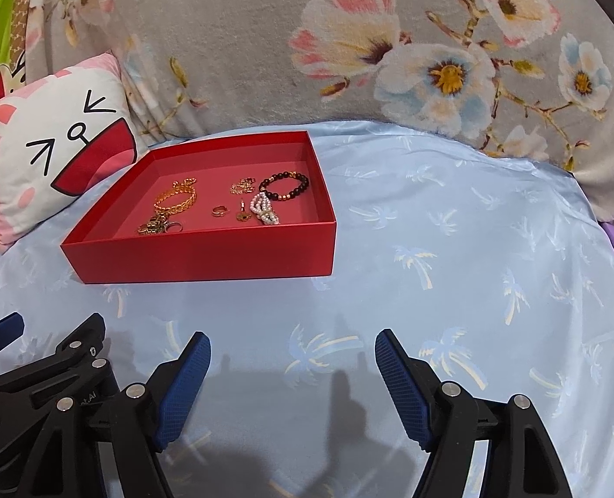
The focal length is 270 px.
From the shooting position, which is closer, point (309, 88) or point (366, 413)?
point (366, 413)

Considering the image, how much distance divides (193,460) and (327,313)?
0.416 feet

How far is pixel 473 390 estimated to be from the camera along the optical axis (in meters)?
0.126

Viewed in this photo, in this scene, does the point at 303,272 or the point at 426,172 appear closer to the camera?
the point at 303,272

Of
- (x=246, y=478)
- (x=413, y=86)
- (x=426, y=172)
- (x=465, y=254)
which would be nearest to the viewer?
(x=246, y=478)

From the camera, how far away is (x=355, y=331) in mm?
168

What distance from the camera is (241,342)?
16.0cm

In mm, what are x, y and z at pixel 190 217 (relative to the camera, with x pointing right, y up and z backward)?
(-128, 36, -278)

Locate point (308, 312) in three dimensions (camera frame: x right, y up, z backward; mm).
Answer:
(1, -43, -180)

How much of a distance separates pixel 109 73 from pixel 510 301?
750 millimetres

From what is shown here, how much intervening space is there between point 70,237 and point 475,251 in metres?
0.387

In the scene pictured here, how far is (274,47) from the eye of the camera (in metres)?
0.355

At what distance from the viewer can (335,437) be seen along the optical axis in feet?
0.370

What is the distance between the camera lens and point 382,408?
125mm

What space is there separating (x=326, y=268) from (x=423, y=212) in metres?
0.151

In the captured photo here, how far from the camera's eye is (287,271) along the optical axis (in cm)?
20.2

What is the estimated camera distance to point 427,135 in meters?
0.410
